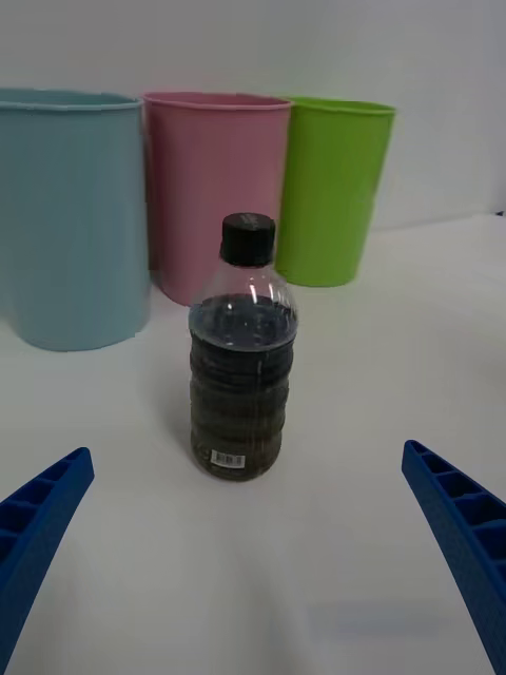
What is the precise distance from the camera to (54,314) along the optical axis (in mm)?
402

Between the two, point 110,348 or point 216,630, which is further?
point 110,348

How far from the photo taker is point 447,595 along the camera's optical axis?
0.233 meters

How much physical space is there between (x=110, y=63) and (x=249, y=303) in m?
0.384

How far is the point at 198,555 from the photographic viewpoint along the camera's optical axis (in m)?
0.251

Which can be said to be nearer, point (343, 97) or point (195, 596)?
point (195, 596)

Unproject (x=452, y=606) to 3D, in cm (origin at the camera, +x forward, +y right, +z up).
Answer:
(22.8, 11.2, -14.8)

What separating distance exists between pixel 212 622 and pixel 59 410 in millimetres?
219

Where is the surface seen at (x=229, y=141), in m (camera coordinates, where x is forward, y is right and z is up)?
(0.401, -0.022, 0.192)

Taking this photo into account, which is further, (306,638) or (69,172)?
(69,172)

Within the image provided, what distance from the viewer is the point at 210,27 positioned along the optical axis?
477mm

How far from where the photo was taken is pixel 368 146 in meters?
0.482

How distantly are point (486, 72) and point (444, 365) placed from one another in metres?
0.600

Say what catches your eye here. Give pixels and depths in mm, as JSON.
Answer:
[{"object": "pink bin", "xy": [209, 191], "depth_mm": 428}, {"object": "lime green bin", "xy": [330, 191], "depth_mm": 506}, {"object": "light blue bin", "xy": [65, 223], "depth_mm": 357}]

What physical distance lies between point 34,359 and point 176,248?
7.63 inches

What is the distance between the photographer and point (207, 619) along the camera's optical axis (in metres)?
0.219

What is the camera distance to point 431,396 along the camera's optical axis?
397mm

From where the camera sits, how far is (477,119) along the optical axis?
2.511 feet
